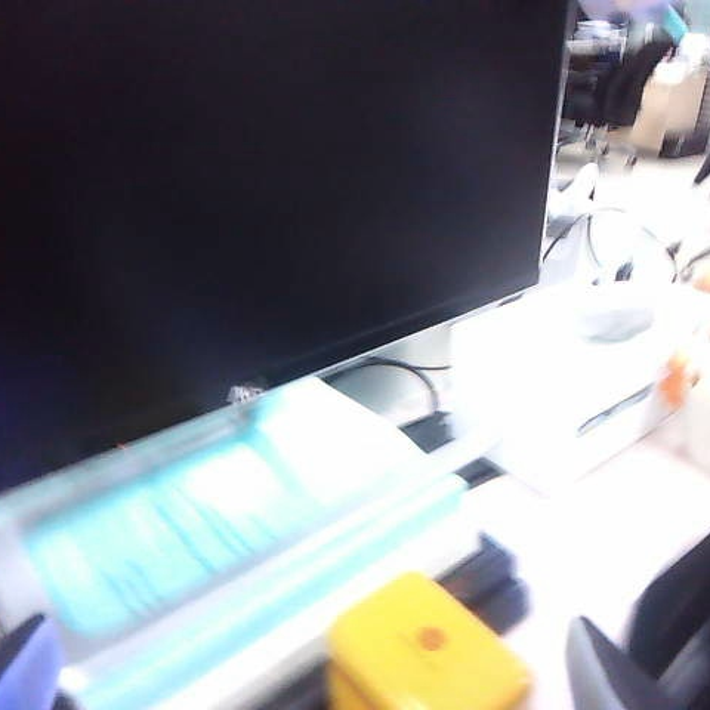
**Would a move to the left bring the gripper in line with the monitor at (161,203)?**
yes

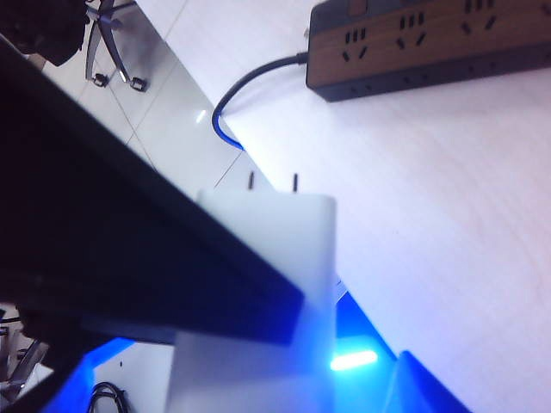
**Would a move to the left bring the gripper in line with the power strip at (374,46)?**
no

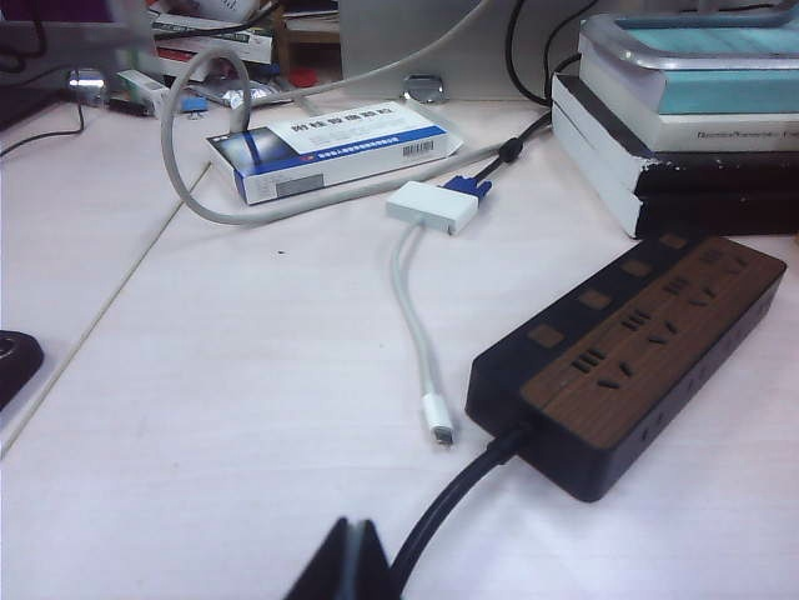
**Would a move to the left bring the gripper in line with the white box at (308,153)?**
yes

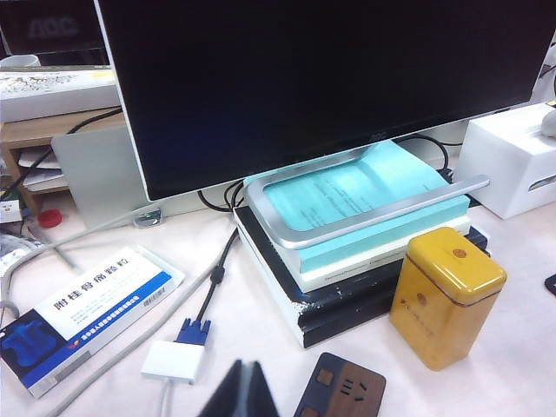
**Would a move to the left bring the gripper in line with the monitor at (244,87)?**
yes

